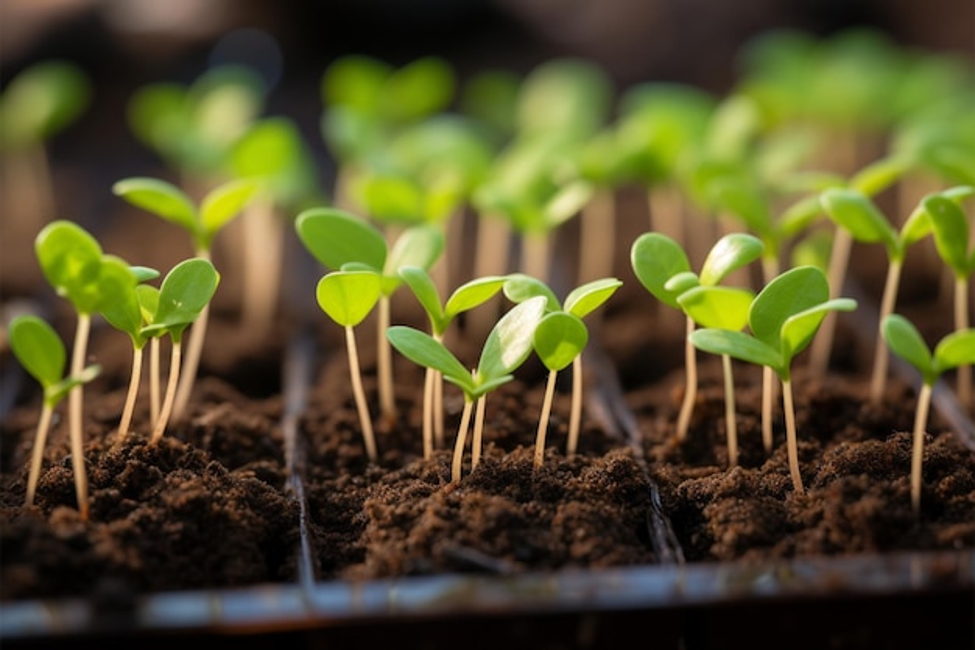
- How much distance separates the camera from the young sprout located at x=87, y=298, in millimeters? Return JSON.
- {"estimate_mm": 267}
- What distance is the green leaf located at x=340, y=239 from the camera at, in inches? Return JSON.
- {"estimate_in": 11.6}
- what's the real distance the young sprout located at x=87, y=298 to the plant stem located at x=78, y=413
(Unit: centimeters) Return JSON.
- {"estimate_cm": 1.8}
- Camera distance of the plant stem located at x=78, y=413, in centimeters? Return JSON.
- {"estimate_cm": 27.2}
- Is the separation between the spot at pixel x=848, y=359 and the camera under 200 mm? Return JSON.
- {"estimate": false}
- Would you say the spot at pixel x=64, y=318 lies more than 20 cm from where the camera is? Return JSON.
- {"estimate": true}
